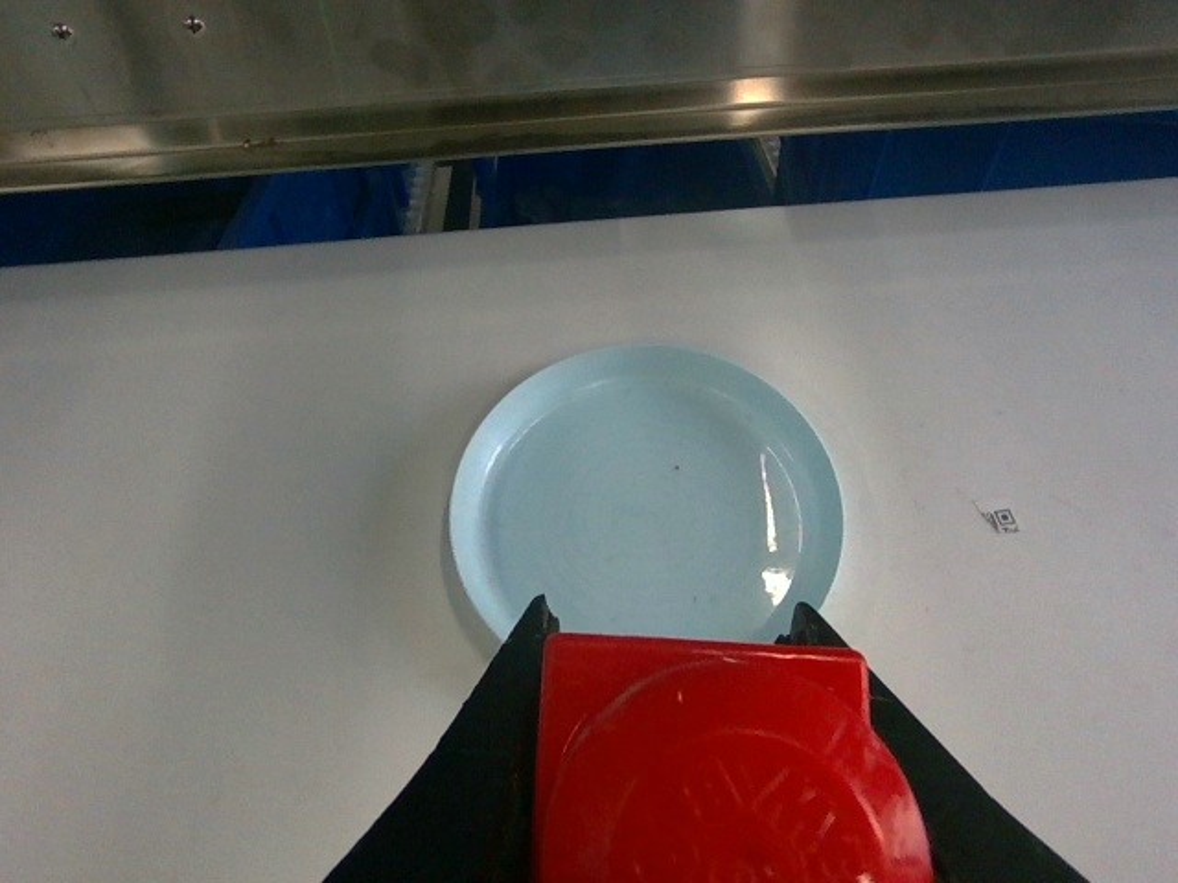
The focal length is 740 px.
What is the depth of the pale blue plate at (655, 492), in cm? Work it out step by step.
Physical span ≈ 18.4 cm
Opposite edges: (453, 490), (838, 495)
Span in pixels = √((838 − 453)² + (495 − 490)²) = 385 px
Depth = focal length × physical span / span in pixels = 740 × 18.4 / 385 = 35.4 cm
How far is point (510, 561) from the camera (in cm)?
34.6
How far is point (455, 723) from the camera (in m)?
0.069
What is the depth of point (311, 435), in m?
0.390
